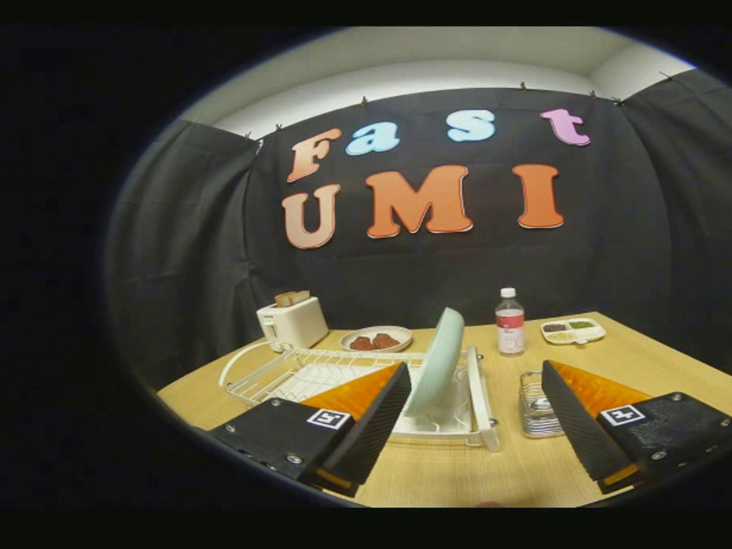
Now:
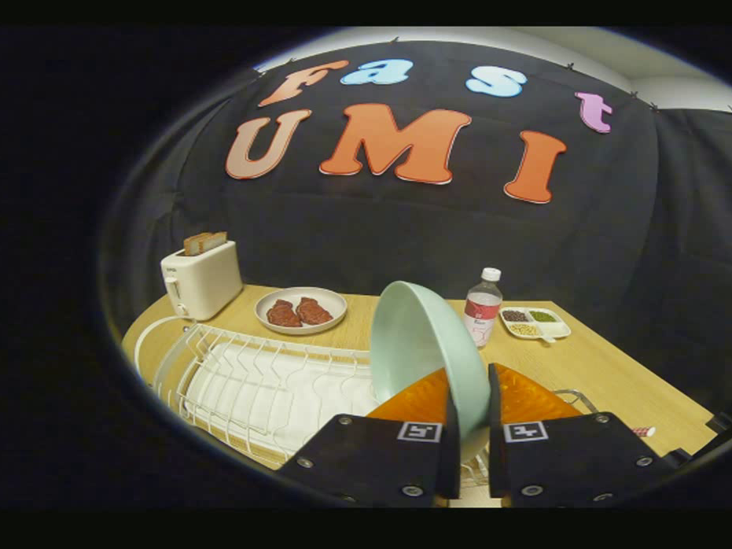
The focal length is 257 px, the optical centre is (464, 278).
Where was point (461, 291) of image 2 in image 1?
hidden
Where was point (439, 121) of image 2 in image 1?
[443, 177]
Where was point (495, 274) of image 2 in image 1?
[511, 291]
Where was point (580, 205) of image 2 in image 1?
[594, 217]
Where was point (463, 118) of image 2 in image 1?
[461, 169]
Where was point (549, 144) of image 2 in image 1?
[541, 172]
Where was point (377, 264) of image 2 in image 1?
[435, 304]
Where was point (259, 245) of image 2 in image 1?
[338, 298]
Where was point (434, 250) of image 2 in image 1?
[477, 285]
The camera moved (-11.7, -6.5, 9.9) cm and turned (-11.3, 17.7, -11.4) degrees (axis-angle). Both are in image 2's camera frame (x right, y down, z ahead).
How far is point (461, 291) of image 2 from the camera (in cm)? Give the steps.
In image 1: hidden, so can't triangulate
Depth ≈ 72.9 cm
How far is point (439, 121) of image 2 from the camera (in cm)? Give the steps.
In image 1: (443, 177)
Lens distortion: too large to triangulate
Depth ≈ 55.0 cm
